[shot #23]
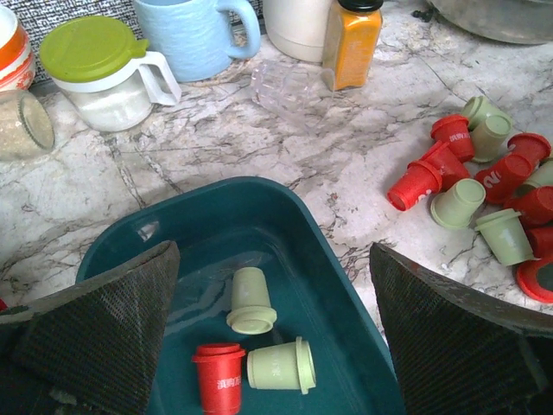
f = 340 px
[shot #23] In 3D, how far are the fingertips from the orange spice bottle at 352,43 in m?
0.273
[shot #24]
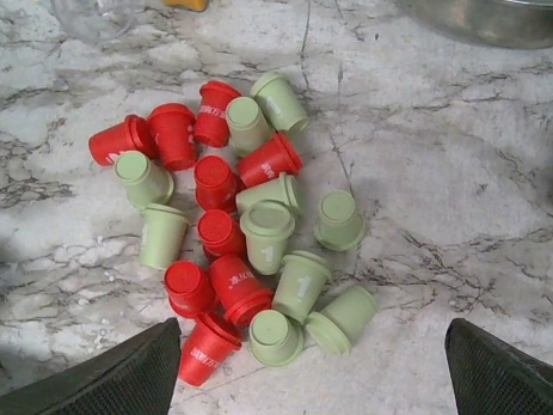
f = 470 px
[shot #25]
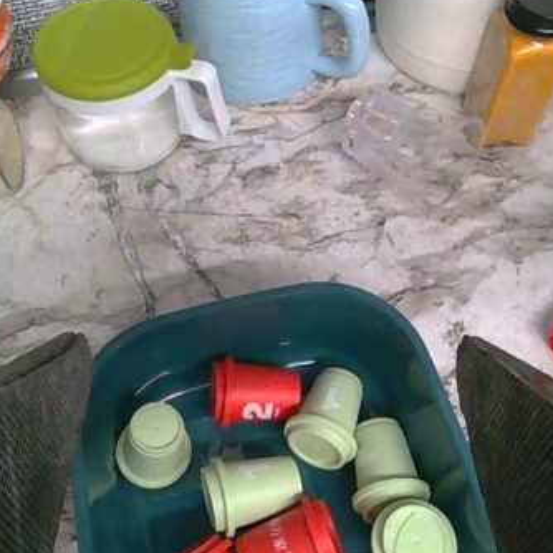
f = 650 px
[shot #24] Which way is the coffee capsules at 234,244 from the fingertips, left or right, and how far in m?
left 0.053
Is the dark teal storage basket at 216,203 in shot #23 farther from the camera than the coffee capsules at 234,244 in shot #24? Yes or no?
no
